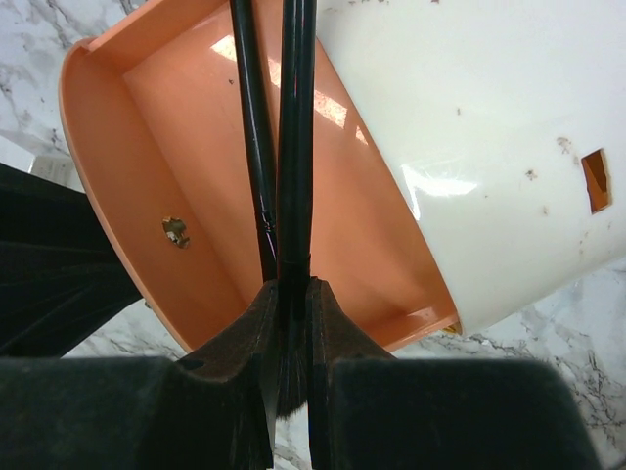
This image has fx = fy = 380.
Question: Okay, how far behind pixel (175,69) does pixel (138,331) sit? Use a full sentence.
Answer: The camera's distance to pixel (138,331) is greater than its distance to pixel (175,69) by 21.4 centimetres.

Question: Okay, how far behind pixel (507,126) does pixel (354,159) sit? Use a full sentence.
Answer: The camera's distance to pixel (354,159) is greater than its distance to pixel (507,126) by 7.6 centimetres.

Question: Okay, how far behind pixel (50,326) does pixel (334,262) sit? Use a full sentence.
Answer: The camera's distance to pixel (334,262) is greater than its distance to pixel (50,326) by 4.5 centimetres.

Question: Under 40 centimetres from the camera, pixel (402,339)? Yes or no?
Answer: yes

